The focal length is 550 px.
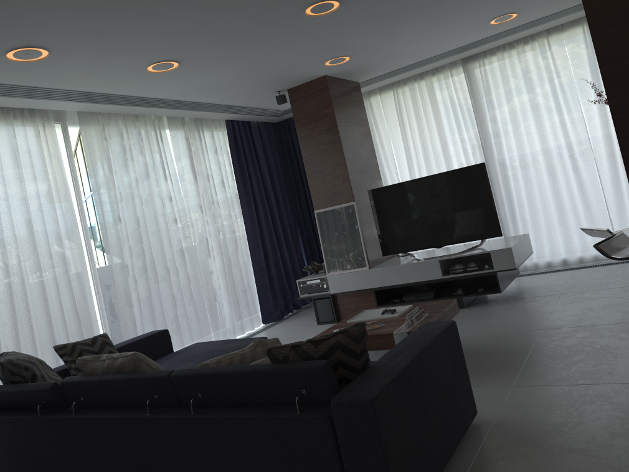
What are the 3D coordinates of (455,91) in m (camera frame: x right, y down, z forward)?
(1.67, -1.71, 6.38)

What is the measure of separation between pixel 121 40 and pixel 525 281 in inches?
178

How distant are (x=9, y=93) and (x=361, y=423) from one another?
12.0 feet

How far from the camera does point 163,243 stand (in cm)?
555

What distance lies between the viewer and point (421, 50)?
17.8ft

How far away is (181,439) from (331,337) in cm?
80

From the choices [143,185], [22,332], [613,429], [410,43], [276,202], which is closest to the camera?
[613,429]

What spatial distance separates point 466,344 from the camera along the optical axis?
4083 mm

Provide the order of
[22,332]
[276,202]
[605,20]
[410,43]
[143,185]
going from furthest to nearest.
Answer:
[276,202] > [143,185] > [410,43] > [22,332] > [605,20]

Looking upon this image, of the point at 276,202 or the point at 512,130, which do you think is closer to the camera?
the point at 512,130

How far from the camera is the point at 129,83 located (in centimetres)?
444

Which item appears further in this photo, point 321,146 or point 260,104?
point 260,104

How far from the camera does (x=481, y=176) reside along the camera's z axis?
509 centimetres

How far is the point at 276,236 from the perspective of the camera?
725 centimetres

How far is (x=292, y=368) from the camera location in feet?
7.08

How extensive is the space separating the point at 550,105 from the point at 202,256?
416 centimetres

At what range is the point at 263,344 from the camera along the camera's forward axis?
2572mm

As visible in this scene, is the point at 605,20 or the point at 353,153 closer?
the point at 605,20

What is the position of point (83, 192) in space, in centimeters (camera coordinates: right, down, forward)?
(-217, -41, 516)

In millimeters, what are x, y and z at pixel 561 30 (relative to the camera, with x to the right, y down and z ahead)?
(2652, -2199, 5745)

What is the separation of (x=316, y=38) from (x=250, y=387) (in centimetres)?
303

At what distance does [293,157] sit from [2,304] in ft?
14.0

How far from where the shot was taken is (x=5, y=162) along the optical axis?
14.6 feet
